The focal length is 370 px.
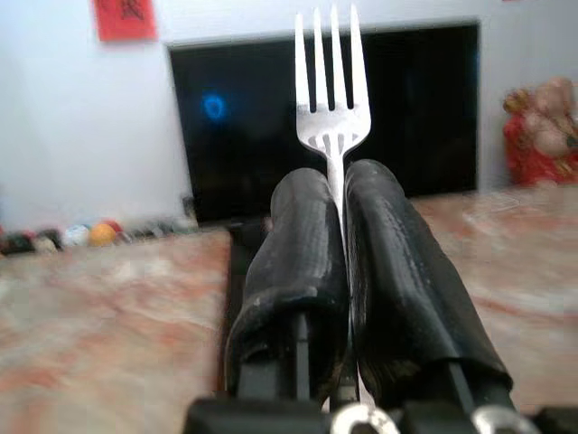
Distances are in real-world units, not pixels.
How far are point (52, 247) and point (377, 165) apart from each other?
146.6 cm

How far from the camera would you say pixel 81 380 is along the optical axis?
377 millimetres

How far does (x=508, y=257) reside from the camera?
53.1 cm

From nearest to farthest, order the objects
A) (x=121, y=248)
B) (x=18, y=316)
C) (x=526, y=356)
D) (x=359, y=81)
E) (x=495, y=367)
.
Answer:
(x=495, y=367)
(x=359, y=81)
(x=526, y=356)
(x=18, y=316)
(x=121, y=248)

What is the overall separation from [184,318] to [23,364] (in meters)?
0.181

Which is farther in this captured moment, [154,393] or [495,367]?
[154,393]

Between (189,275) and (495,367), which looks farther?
(189,275)

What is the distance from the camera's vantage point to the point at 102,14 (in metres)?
1.213

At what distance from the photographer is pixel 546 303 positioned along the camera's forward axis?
0.407 m

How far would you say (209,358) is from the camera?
395 millimetres

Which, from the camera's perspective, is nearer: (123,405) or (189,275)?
(123,405)

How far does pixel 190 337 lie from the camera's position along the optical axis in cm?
43.6

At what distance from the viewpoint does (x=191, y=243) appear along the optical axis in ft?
2.707

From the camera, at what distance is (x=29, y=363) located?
1.363 feet

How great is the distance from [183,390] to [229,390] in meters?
0.326

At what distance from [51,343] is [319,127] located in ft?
1.619

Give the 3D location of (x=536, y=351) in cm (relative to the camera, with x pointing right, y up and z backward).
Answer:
(22.9, -12.8, -33.3)

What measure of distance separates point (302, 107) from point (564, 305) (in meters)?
0.433

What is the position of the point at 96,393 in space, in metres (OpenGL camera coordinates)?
(-0.188, -0.178, -0.356)

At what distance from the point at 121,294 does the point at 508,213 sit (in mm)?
796

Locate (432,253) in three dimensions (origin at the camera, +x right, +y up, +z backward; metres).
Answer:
(0.028, -0.008, -0.070)

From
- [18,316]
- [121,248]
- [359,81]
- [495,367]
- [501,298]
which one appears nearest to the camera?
[495,367]

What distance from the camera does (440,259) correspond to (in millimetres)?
70
